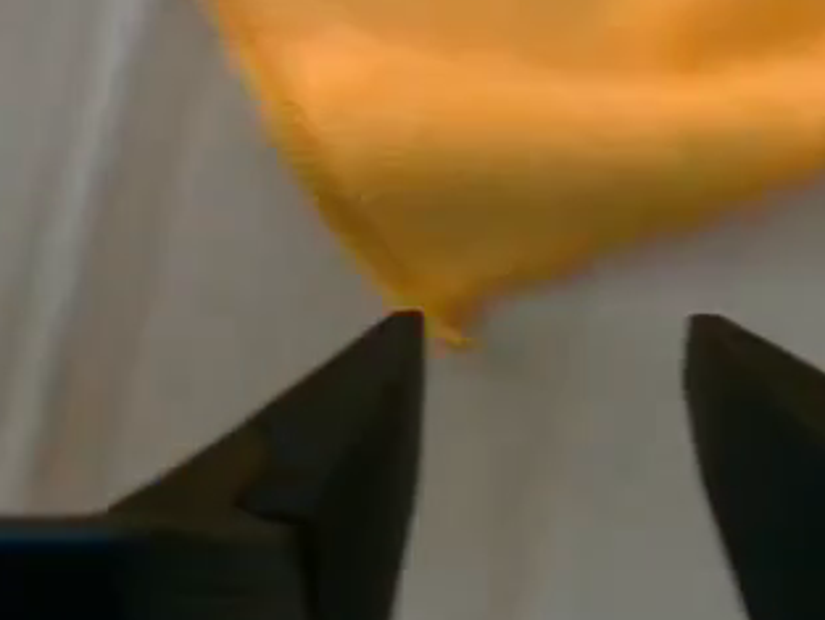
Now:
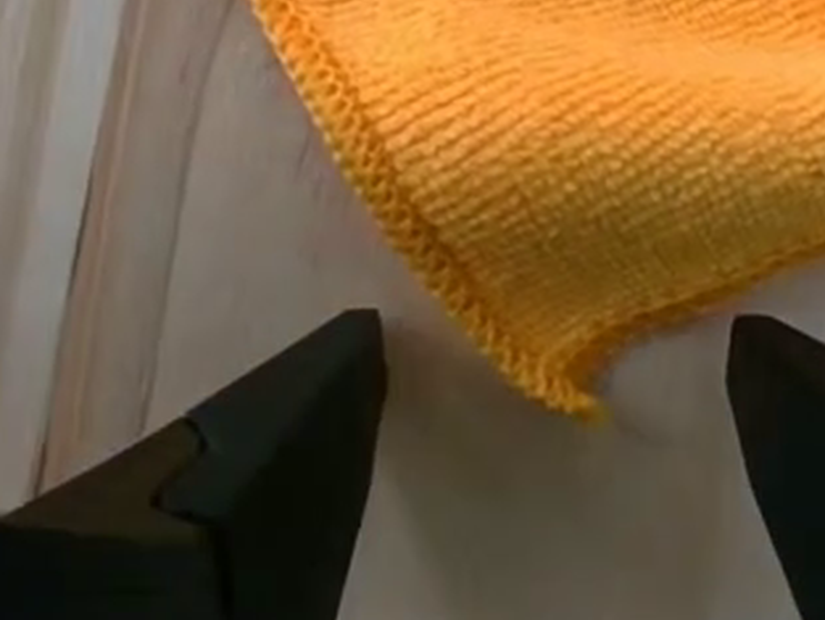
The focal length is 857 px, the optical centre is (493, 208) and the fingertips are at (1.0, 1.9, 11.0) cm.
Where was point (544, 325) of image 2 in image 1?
[439, 279]
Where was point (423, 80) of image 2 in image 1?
[354, 99]
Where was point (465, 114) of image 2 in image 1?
[384, 124]
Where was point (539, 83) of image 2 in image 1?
[442, 103]
